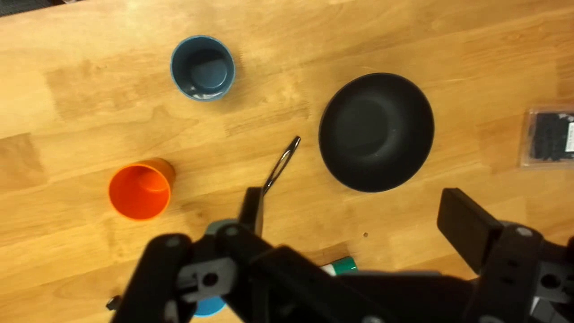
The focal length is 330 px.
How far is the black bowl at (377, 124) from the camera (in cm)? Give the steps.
Real span ≈ 17.1 cm
Edge pixels: (376, 73), (376, 191)
Span in the image = 191 - 73 = 118 px
Depth = focal length · real span / span in the image = 330 · 17.1 / 118 = 47.8 cm
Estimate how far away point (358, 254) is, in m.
0.585
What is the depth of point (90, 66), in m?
0.456
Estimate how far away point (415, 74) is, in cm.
52.0
